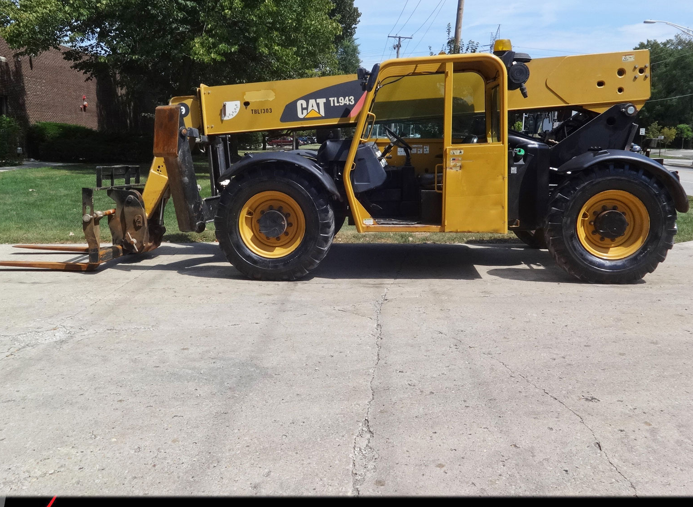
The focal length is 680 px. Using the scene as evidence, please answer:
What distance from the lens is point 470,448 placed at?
357 cm

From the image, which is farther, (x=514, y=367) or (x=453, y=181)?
(x=453, y=181)

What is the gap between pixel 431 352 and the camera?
5092 millimetres

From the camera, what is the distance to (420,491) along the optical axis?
124 inches

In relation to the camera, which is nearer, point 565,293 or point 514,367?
point 514,367

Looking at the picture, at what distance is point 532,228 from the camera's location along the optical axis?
776 cm

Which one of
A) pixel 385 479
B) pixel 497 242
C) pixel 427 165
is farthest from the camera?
pixel 497 242

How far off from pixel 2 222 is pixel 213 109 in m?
5.40

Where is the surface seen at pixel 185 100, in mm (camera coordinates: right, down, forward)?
(-1929, -1839, 8136)

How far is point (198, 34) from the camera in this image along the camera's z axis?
20.4 meters

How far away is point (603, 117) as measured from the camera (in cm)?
765

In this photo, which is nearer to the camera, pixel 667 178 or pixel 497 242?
pixel 667 178

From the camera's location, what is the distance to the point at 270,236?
7.65 metres

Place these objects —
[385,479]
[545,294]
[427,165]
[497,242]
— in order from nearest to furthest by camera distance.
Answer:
[385,479] < [545,294] < [427,165] < [497,242]

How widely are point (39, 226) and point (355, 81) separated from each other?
623 cm

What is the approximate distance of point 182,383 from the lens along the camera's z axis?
14.7 ft

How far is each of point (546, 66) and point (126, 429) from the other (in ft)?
19.8

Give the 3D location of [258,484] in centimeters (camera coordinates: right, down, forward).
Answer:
(-42, 110, 321)

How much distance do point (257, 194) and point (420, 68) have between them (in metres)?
2.30

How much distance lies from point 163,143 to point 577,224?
4667 mm

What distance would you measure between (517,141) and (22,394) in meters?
5.65

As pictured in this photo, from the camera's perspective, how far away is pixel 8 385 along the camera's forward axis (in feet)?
14.6

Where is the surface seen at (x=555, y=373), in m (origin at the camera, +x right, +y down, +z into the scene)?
(1.43, 0.82, 4.66)
